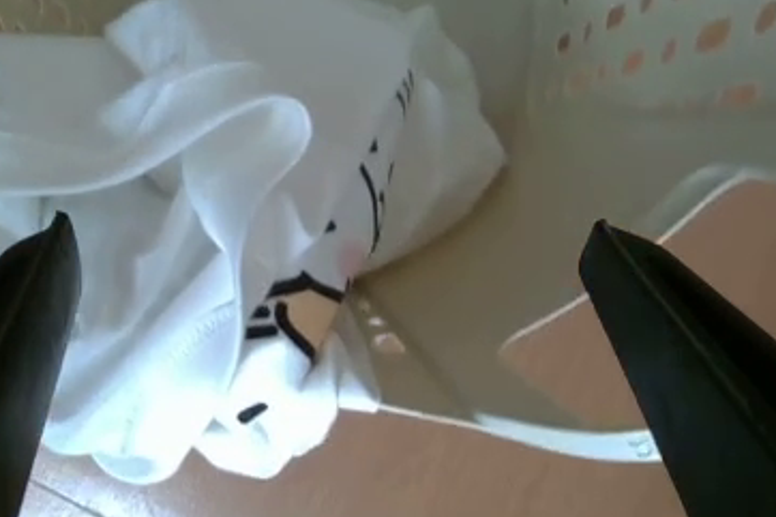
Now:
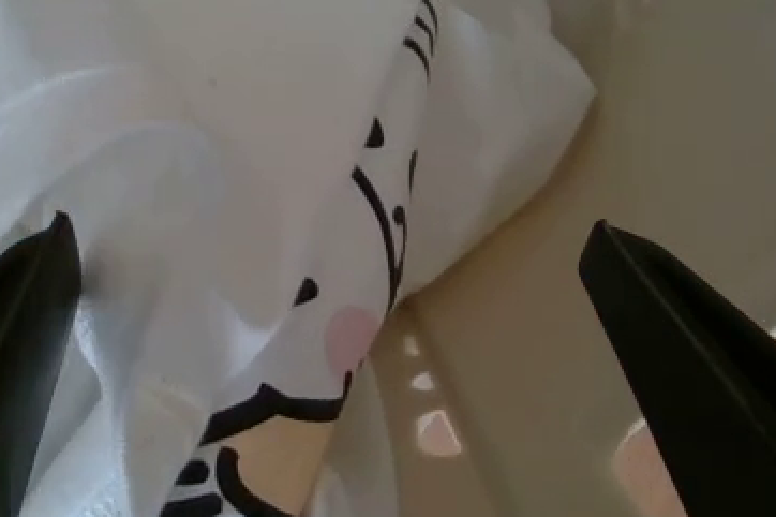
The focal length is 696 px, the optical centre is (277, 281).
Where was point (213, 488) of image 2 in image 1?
[272, 321]
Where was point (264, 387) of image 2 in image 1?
[303, 273]
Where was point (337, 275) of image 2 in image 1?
[347, 222]
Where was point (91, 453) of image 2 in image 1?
[213, 283]
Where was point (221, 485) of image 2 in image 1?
[278, 320]
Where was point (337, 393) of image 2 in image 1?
[341, 290]
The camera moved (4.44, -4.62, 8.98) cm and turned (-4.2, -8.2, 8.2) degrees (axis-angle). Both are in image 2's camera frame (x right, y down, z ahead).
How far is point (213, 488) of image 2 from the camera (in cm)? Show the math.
In image 1: (272, 321)
Lens distortion: small
Corrected for the turn = (272, 321) rotated by (4.2, 8.2, -8.2) degrees = (374, 263)
Shift in y = 263 - 488 = -225 px
Pixels from centre = 263 - 281 = -18 px
Depth = (focal length * move down - pixels from centre * move ahead) / shift = (696 * (-4.62) - (-18) * 8.98) / (-225) = (-3215.52 - (-161.64)) / (-225) = -3053.88 / (-225) = 13.6 cm
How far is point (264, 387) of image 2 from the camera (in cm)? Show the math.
In image 1: (303, 273)
Lens distortion: small
Corrected for the turn = (303, 273) rotated by (4.2, 8.2, -8.2) degrees = (399, 210)
Shift in y = 210 - 387 = -177 px
Pixels from centre = 210 - 281 = -71 px
Depth = (focal length * move down - pixels from centre * move ahead) / shift = (696 * (-4.62) - (-71) * 8.98) / (-177) = (-3215.52 - (-637.58)) / (-177) = -2577.94 / (-177) = 14.6 cm
